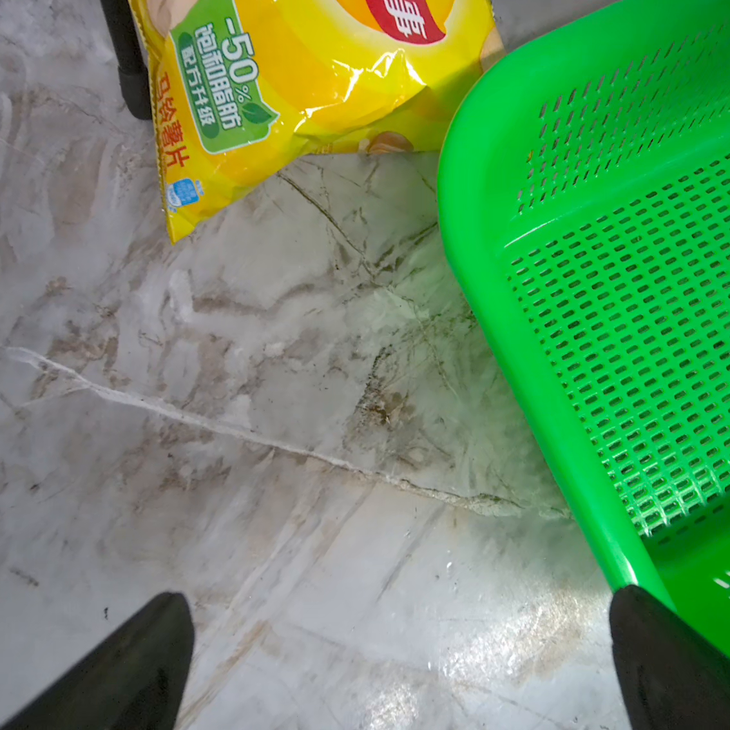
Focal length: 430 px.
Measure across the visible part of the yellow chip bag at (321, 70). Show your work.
Physical span ≈ 16.8 cm
Endpoints: (153, 101), (499, 38)
Apparent span = √((499 - 153)² + (101 - 38)²) = 352 px
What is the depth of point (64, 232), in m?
0.249
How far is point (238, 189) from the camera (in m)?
0.207
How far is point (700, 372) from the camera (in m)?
0.244
